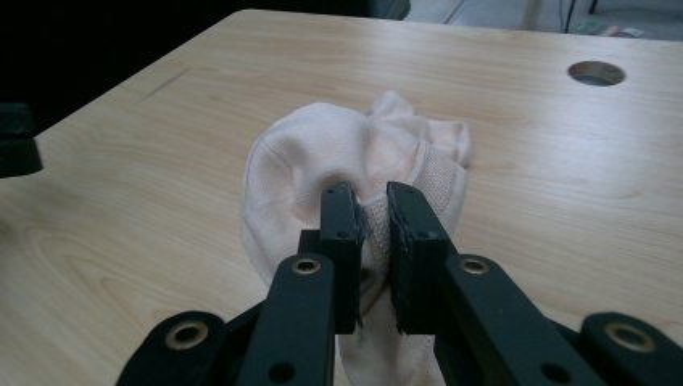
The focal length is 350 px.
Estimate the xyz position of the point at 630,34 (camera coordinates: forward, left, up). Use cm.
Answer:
(156.8, -130.5, 71.3)

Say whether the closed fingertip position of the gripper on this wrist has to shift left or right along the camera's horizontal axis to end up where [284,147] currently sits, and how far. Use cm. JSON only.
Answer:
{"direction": "left", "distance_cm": 3.3}

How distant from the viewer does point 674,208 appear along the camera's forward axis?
0.236 meters

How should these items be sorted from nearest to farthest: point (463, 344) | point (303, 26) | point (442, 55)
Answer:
1. point (463, 344)
2. point (442, 55)
3. point (303, 26)

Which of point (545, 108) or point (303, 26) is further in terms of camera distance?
point (303, 26)

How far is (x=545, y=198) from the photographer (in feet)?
0.838

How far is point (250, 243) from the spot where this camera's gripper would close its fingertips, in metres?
0.054

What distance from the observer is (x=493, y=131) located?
0.313 meters

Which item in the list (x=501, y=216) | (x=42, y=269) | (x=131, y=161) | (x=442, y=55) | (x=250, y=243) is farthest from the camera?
(x=442, y=55)

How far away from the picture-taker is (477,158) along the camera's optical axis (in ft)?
0.957

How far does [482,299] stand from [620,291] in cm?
20.3

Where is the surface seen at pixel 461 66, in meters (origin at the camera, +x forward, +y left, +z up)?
(0.394, -0.136, 0.142)

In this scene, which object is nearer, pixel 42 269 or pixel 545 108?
pixel 42 269

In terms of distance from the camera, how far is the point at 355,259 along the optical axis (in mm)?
78

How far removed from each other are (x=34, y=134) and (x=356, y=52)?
1.141 feet

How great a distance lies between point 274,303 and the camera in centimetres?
6.1

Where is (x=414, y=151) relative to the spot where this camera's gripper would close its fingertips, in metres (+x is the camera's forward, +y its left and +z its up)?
(0.051, -0.026, 0.026)

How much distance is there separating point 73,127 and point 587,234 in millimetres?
530

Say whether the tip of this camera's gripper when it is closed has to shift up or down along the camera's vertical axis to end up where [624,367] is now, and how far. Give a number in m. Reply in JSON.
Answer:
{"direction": "down", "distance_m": 0.018}

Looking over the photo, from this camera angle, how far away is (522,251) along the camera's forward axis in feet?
0.751

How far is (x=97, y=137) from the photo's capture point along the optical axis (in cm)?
39.5

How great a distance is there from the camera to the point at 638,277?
0.208m

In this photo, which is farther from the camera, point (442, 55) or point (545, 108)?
point (442, 55)

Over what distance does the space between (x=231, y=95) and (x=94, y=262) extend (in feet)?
0.765

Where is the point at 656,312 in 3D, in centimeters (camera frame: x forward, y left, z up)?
(19.3, -17.5, -6.7)

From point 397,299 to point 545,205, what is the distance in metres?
0.212

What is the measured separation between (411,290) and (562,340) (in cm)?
3.2
